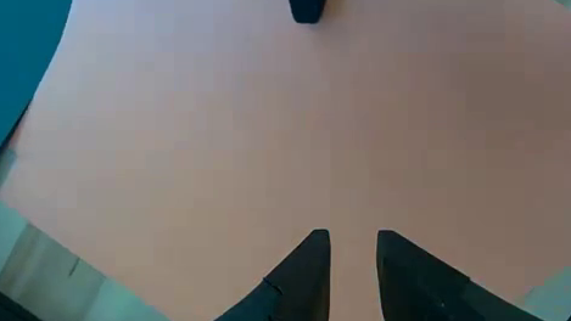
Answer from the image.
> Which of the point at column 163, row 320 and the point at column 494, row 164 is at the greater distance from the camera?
the point at column 163, row 320
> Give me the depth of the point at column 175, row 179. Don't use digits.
two hundred fifty-four millimetres
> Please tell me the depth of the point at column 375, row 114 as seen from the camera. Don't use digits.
two hundred twenty-eight millimetres
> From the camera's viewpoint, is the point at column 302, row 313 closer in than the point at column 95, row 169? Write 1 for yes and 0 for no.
1
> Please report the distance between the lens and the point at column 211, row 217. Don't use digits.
two hundred fifty millimetres
